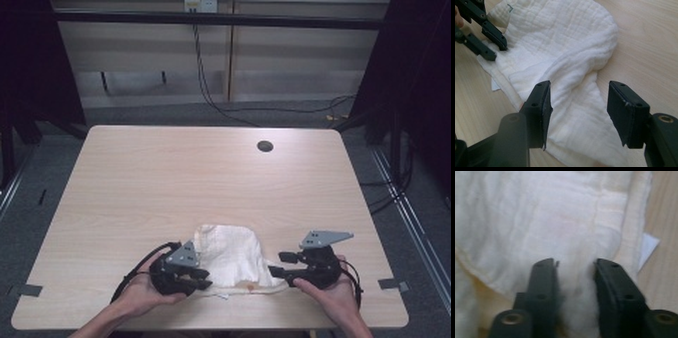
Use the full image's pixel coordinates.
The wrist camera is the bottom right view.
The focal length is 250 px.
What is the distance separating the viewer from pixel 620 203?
0.414 feet

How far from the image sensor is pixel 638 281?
0.380 feet

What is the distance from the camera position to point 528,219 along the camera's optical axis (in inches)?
4.50

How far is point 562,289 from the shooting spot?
0.311 feet

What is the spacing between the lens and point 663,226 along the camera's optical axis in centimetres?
14.1

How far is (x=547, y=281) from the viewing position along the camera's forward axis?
84mm

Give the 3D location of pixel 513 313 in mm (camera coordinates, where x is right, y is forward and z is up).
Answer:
(-15, 69, -17)

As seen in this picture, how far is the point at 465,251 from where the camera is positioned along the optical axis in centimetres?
9.5

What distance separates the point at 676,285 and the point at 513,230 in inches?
3.27

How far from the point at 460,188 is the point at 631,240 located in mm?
85

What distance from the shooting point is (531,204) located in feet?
0.396

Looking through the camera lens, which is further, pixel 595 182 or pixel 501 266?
pixel 595 182

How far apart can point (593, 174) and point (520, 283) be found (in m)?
0.079

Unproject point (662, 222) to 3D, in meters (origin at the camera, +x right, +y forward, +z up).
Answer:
(0.053, 0.142, 0.018)

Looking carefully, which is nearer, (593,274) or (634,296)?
(634,296)

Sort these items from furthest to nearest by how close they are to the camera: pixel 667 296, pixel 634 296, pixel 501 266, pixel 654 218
pixel 654 218, pixel 667 296, pixel 501 266, pixel 634 296

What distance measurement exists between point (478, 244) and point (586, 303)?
0.049m

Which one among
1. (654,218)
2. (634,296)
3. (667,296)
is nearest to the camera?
(634,296)

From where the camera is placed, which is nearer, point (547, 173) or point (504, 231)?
point (504, 231)

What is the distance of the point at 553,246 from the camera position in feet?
0.344

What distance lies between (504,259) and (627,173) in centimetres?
8.6

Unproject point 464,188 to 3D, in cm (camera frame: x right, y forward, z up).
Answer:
(-4.9, 11.6, 3.2)

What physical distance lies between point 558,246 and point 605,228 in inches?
0.94
